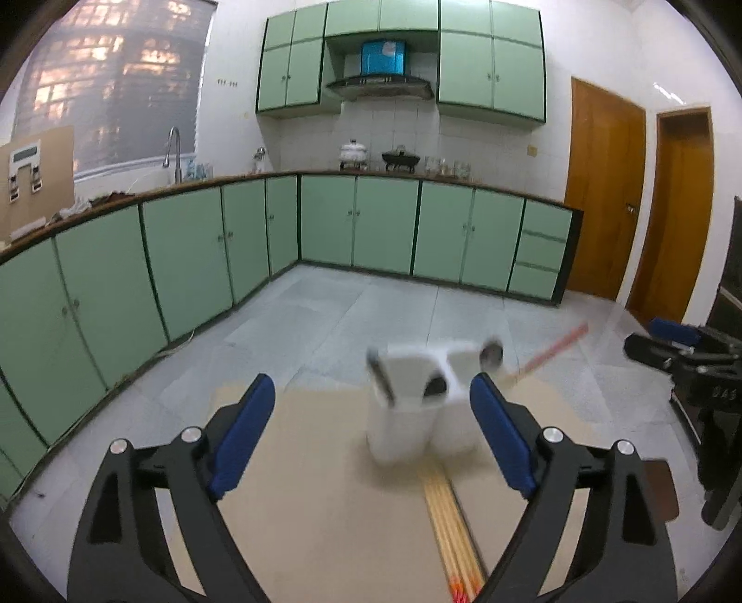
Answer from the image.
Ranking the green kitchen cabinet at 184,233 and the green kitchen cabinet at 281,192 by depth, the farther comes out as the green kitchen cabinet at 281,192.
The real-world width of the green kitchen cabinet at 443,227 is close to 34.8 centimetres.
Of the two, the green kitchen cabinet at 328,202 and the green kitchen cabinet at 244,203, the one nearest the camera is the green kitchen cabinet at 244,203.
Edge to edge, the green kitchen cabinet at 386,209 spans 43.4 centimetres.
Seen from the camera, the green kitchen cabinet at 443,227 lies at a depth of 189.1 centimetres.
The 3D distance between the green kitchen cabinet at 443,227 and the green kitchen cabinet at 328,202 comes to 88.2 centimetres.
